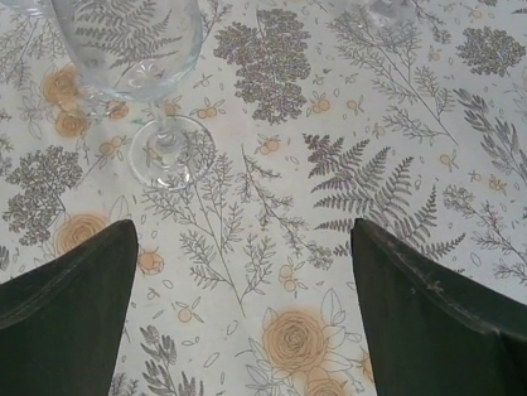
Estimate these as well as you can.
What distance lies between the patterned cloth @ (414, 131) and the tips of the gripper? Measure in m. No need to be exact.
0.30 m
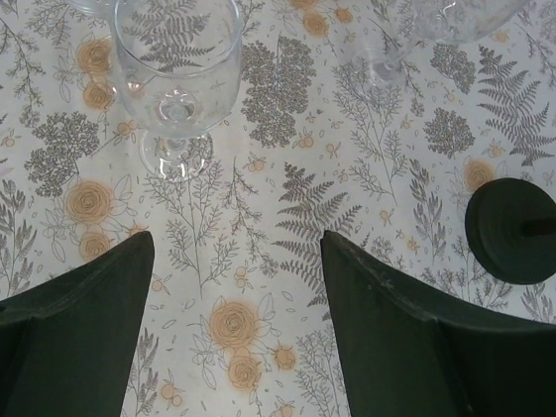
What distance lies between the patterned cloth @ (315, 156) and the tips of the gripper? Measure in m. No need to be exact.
0.27 m
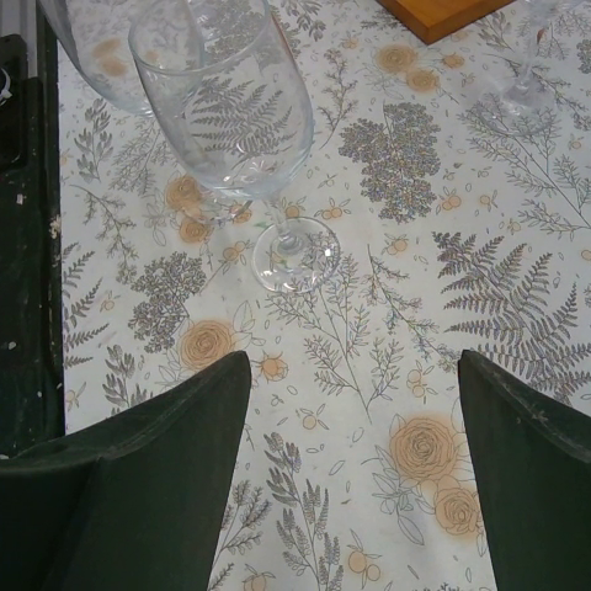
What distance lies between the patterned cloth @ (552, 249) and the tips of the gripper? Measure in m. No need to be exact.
0.27 m
